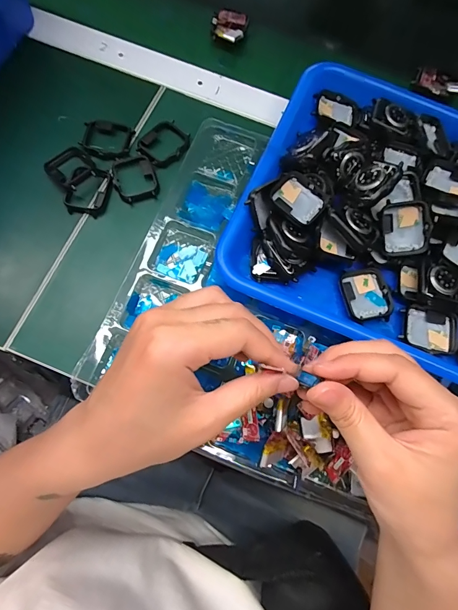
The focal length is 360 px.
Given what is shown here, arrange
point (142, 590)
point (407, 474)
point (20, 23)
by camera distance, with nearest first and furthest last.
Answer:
point (407, 474) < point (142, 590) < point (20, 23)

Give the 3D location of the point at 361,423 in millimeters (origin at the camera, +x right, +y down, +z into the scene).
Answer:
(69, 62, 188)

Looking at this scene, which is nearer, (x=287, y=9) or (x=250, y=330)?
(x=250, y=330)

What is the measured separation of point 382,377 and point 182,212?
220 mm

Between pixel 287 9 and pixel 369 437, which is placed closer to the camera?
pixel 369 437

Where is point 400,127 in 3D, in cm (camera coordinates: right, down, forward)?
(15.1, -15.7, 31.9)

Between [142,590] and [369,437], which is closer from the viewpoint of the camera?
[369,437]

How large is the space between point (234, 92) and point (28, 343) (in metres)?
0.315

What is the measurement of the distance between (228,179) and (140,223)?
0.091 m

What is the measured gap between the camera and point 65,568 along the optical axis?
0.774ft

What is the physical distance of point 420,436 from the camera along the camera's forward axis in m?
0.186

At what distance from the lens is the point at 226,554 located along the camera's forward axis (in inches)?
13.30

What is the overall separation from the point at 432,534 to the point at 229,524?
0.265 meters

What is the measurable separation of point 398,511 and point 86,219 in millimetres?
310

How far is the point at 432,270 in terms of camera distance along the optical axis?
284mm

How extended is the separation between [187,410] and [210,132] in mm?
274

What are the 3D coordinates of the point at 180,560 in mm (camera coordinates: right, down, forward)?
(-42, 219, 309)

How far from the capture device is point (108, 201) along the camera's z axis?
326 mm

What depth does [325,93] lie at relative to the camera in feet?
1.116

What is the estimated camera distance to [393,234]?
0.297 meters

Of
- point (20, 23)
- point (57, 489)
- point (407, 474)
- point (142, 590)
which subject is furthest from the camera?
point (20, 23)

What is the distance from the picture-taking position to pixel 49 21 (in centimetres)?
38.9

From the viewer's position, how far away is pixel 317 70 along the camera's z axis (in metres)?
0.333
